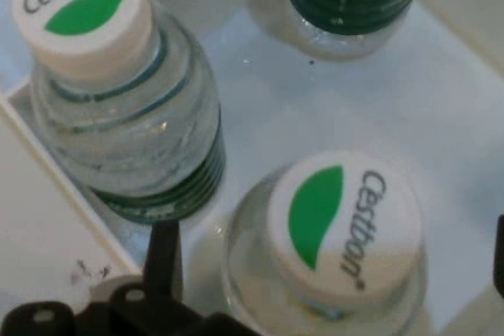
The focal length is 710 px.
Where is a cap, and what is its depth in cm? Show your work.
Location: (343, 216)
Edges: (344, 152), (344, 309)
Span in pixels = 309 - 152 = 157 px
Real span ≈ 3.2 cm
Depth = focal length · real span / span in pixels = 710 · 3.2 / 157 = 14.5 cm
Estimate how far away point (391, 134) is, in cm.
34.7
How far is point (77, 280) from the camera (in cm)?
33.9
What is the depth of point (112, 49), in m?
0.17
